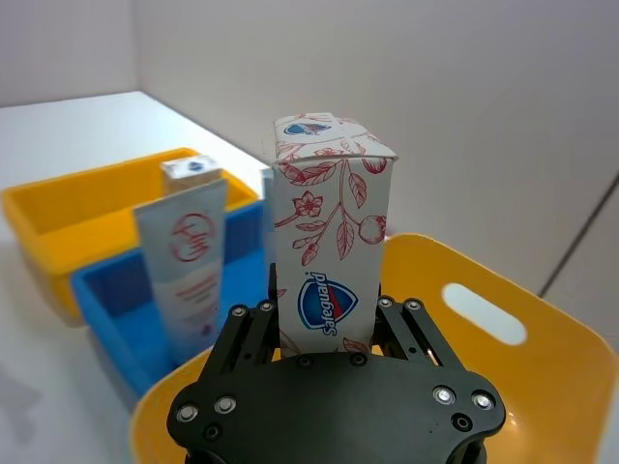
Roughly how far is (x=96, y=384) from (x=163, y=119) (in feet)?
2.02

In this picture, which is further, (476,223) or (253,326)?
(476,223)

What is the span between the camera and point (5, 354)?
332mm

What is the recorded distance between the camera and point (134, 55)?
0.88m

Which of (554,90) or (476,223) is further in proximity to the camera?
(476,223)

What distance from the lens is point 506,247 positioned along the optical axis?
0.47 m

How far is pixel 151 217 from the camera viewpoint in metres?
0.24

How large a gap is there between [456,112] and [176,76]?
1.993 feet

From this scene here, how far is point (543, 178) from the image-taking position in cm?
41.9

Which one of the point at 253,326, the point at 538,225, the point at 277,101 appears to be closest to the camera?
the point at 253,326

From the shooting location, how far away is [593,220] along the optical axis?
402mm

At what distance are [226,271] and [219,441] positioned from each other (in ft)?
1.22

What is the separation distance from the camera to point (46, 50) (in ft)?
2.50

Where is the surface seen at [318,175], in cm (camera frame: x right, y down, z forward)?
(0.2, -1.6, 11.3)

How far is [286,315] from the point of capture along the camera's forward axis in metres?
0.14

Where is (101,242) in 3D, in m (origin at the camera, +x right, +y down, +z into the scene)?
(-0.257, 0.015, 0.462)

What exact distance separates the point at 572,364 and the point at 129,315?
386 millimetres

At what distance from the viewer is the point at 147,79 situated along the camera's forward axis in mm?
883

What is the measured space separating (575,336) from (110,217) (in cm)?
51.5

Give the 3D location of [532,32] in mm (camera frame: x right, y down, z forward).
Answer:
(222, -199, 377)

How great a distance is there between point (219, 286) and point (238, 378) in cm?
21.2

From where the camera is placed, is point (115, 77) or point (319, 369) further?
point (115, 77)

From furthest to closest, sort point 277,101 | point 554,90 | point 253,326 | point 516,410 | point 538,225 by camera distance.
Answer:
point 277,101, point 538,225, point 554,90, point 516,410, point 253,326
